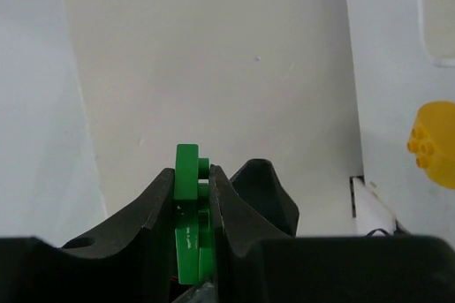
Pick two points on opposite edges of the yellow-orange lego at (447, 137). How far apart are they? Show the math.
True size: about 6.6 cm
Opposite edges: (447, 102), (447, 187)
Size in pixels = 187 - 102 = 85 px
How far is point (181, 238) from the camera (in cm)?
14.5
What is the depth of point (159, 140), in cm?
75.6
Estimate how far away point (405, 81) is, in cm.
43.7
